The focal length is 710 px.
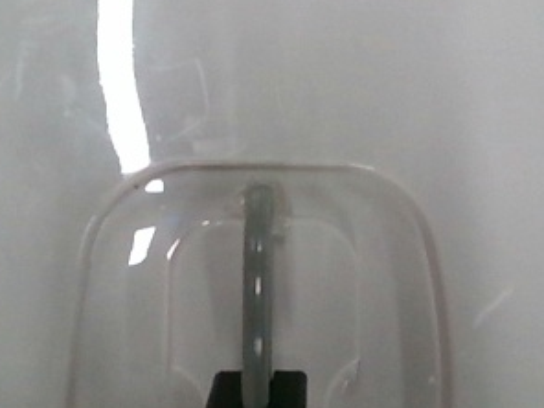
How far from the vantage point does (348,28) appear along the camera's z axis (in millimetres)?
189

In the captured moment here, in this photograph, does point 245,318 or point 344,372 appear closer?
point 245,318

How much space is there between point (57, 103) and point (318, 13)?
0.237 feet

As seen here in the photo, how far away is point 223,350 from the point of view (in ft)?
0.618

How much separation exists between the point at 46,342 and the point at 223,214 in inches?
2.13

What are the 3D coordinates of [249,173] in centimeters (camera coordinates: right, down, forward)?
(-0.6, -0.8, 19.0)

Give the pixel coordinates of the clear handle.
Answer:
(261, 306)

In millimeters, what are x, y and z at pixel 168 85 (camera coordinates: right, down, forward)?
(-27, -31, 187)

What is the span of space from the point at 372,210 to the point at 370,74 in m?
0.037

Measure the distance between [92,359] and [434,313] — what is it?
3.51 inches

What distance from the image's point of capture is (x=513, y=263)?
188 mm

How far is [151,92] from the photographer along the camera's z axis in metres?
0.187

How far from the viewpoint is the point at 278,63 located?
0.189 meters

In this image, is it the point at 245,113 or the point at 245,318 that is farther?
the point at 245,113

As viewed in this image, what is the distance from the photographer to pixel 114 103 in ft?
0.608

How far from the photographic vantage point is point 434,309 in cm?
19.1

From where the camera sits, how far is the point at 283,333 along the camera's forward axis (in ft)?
0.619
